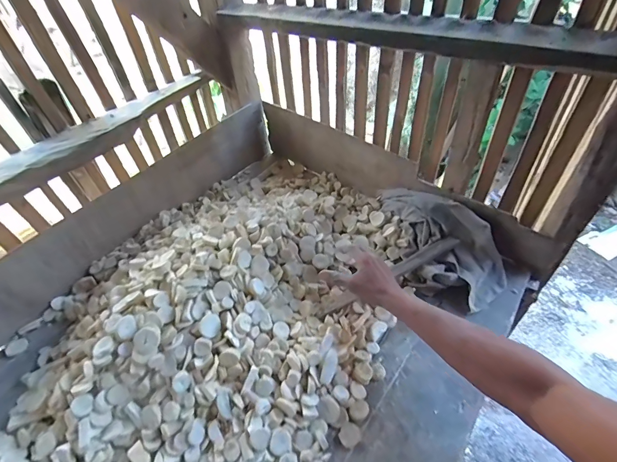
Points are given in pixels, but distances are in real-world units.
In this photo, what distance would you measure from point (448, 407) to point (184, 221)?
2.103ft

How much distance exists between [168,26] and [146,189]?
0.368 m

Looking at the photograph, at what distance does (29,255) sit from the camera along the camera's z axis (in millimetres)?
666

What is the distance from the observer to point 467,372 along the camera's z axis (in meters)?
0.448

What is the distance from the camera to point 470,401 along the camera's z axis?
51.9 centimetres

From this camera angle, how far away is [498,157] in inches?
26.68

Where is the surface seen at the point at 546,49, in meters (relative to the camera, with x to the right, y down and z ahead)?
(0.328, -0.250, 0.461)

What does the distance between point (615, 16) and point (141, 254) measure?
0.864 m

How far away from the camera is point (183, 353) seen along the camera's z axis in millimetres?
536

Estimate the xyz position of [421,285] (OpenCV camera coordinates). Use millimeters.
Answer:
(218, 105, 648)

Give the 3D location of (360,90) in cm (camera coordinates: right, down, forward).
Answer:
(11.9, -32.2, 76.6)

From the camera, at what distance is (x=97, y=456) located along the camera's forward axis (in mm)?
493

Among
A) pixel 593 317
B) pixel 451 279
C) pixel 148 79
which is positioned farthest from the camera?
pixel 593 317

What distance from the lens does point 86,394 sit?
1.698 ft

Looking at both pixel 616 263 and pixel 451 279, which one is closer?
pixel 451 279

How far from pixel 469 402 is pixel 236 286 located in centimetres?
42.1

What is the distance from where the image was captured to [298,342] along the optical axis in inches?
22.15

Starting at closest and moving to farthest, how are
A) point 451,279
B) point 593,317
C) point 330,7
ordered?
point 451,279 → point 330,7 → point 593,317

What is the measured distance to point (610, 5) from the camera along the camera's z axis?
0.447 m

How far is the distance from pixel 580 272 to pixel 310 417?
176.3 cm

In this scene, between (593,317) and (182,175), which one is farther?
(593,317)

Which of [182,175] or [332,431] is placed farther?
[182,175]

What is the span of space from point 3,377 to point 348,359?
0.650 meters
